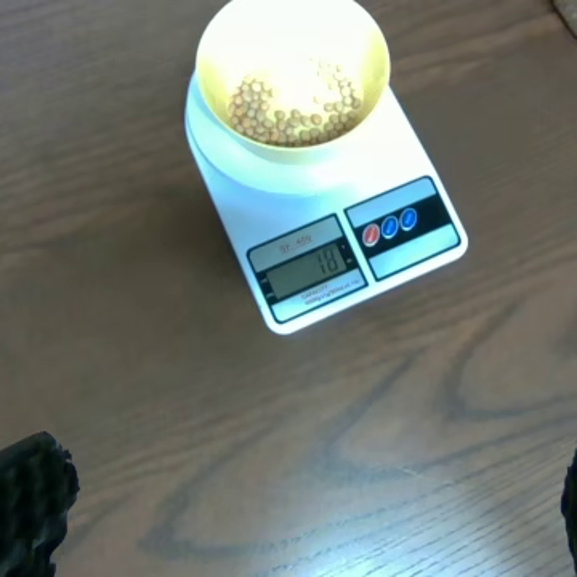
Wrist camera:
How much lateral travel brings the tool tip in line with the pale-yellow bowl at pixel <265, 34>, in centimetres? left by 4.0
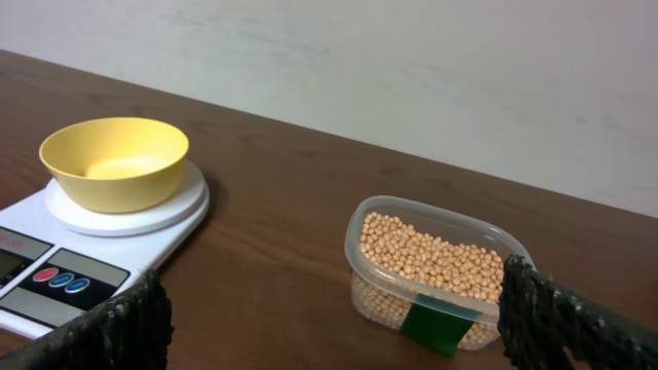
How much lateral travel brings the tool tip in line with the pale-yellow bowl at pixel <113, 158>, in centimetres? left by 22.4
